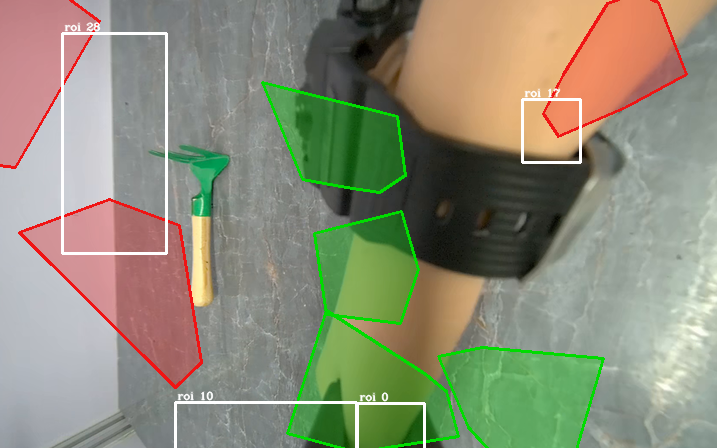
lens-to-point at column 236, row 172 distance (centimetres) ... 29
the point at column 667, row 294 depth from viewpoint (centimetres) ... 13
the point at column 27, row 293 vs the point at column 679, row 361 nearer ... point at column 679, row 361
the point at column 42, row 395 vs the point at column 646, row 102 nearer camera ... point at column 646, row 102
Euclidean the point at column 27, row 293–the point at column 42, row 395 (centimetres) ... 18
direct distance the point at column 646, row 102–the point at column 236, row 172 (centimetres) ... 30
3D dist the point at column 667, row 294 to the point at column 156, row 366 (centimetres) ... 58
